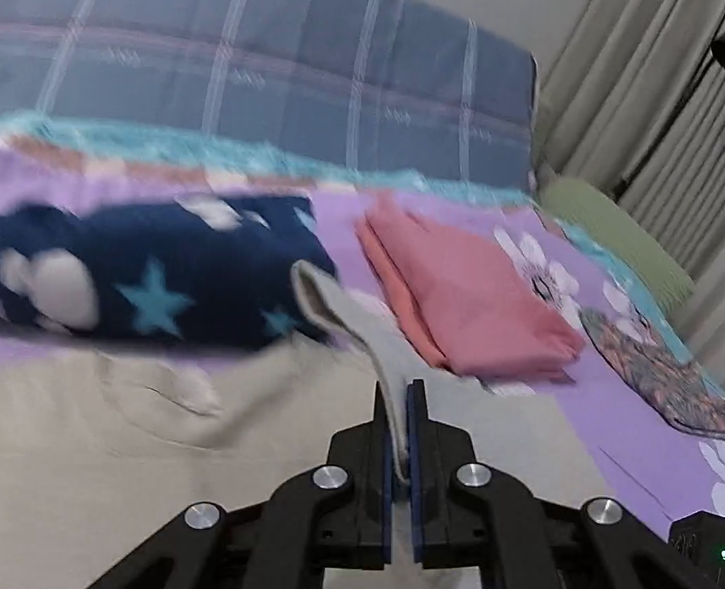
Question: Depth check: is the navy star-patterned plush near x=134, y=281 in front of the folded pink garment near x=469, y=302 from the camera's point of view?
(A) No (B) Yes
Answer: B

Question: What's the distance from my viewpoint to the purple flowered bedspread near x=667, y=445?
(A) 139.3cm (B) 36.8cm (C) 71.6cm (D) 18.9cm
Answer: B

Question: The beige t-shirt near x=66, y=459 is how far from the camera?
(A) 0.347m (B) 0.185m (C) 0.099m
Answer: B

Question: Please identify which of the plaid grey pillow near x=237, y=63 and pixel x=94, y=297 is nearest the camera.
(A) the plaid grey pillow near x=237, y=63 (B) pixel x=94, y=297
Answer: B

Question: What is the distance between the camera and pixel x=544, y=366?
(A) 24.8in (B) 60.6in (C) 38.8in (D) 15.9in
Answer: D

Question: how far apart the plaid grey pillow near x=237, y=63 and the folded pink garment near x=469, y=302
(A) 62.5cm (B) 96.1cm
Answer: A

